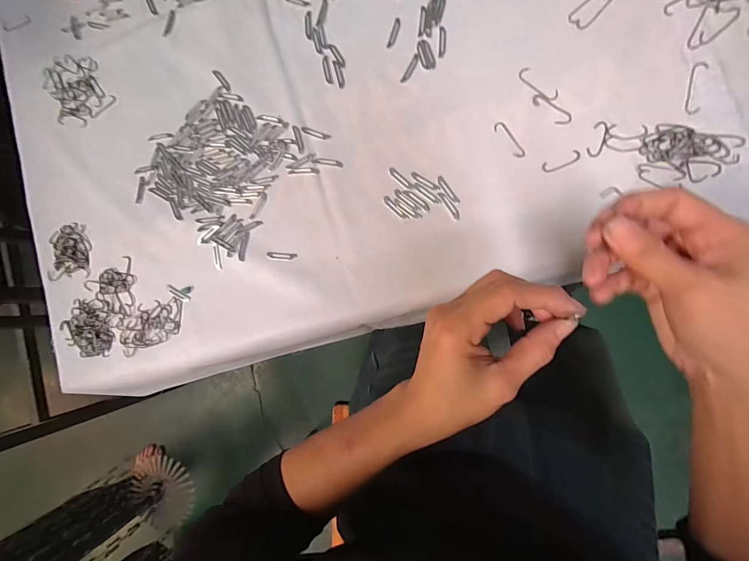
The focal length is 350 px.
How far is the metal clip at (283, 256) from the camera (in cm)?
39.3
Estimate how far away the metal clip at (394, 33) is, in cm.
37.2
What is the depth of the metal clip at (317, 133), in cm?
38.6
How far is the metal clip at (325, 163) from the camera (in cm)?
38.7
